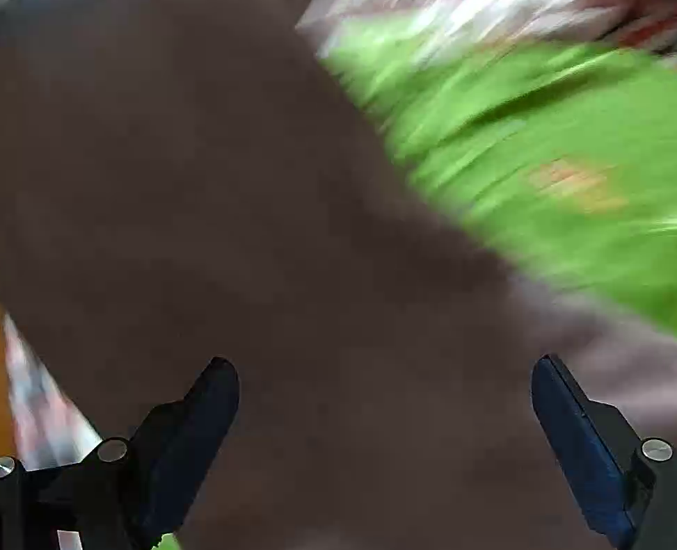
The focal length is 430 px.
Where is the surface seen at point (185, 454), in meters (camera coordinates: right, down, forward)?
(-0.032, 0.037, 0.080)

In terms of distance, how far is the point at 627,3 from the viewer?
0.807m

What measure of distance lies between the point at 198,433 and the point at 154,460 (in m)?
0.018

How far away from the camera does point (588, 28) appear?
2.443ft

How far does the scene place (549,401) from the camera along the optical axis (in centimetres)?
9.3

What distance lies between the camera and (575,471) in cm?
7.5

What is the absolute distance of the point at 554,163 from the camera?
0.258 m

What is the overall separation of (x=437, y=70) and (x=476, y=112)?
104mm

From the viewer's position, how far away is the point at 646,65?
0.300 meters

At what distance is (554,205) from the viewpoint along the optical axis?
0.237 m

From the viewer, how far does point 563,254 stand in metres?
0.212

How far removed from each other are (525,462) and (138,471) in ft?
0.421

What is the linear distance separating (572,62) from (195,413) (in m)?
0.419

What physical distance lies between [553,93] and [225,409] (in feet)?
1.125

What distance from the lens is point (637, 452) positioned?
0.204 ft

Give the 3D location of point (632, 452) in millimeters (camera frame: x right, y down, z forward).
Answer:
(56, 36, 65)

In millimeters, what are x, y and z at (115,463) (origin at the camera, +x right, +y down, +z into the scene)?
(-42, 35, 68)
